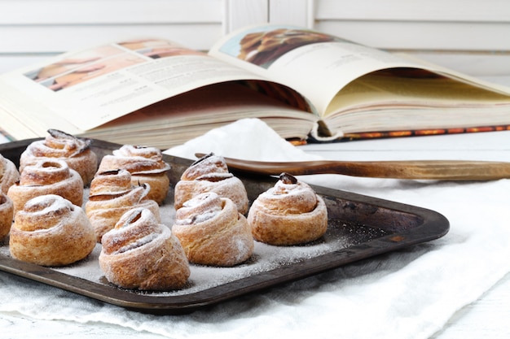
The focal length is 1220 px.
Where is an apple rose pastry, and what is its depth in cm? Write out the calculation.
Location: (143, 254)
Edges: (107, 232), (186, 280)
Apparent size = sqrt((186 - 107)^2 + (280 - 232)^2) = 92 px
Physical size: about 6.8 cm
Depth = focal length * physical size / apparent size = 1220 * 6.8 / 92 = 90.2 cm
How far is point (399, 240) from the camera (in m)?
0.93
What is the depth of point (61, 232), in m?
0.93
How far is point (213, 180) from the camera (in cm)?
104.6
